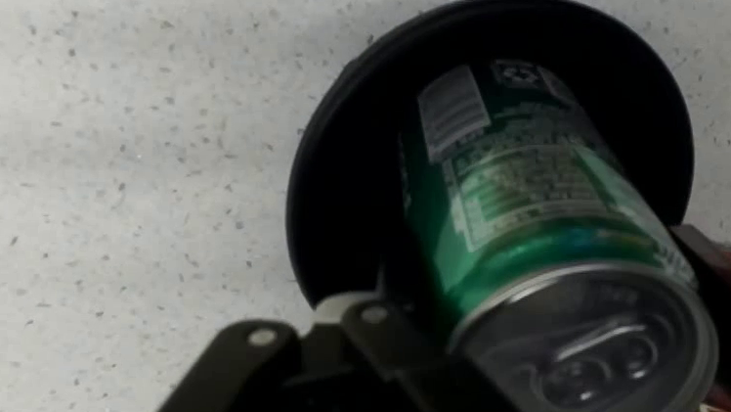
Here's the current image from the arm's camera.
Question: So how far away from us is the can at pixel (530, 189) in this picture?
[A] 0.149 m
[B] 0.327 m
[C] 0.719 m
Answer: [A] 0.149 m

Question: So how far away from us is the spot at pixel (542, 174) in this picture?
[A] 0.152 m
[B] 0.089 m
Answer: [A] 0.152 m

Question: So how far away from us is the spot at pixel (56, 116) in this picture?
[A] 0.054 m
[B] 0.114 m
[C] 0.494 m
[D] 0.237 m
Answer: [D] 0.237 m

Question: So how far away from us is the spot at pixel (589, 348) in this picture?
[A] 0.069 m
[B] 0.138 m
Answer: [B] 0.138 m

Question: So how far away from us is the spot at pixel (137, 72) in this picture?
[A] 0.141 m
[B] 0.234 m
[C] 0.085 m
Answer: [B] 0.234 m

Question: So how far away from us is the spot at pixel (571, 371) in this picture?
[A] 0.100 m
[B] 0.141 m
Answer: [B] 0.141 m

